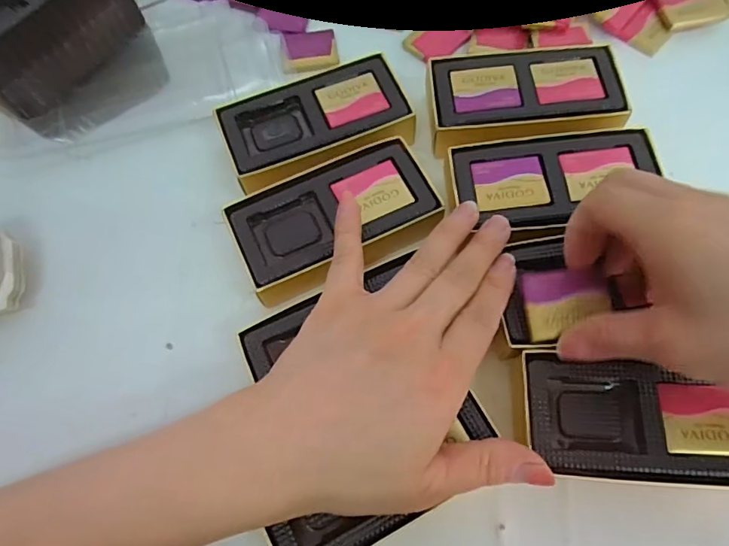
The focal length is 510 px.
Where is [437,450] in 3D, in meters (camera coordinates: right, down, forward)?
(0.031, 0.075, 0.213)

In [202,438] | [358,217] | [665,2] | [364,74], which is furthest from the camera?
[665,2]

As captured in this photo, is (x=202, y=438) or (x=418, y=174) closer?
(x=202, y=438)

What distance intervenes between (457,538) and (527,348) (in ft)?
0.326

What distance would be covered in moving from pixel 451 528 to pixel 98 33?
0.378 m

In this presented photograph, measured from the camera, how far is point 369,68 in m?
0.321

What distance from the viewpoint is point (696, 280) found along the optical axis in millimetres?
186

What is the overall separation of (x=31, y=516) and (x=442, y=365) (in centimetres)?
17.0

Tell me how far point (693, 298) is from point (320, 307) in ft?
0.500

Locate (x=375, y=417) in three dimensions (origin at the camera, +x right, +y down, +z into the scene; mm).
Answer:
(4, 58, 203)

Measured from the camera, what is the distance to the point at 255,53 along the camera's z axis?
0.362 m

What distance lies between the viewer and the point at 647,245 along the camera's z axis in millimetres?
201

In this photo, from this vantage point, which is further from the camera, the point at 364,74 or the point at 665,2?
the point at 665,2

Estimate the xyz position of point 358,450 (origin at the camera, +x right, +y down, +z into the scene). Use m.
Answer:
(-0.003, 0.071, 0.202)

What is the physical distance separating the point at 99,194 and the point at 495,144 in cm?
24.8

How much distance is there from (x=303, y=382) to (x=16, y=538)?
0.121 m

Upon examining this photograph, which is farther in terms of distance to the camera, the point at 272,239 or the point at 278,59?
the point at 278,59

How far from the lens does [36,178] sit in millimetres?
324

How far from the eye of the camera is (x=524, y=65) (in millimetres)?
315

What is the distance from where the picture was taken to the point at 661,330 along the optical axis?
7.75 inches

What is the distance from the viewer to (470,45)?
356mm

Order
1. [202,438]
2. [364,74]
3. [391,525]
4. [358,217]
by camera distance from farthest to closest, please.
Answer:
[364,74]
[358,217]
[391,525]
[202,438]

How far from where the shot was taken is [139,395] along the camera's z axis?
0.281 meters
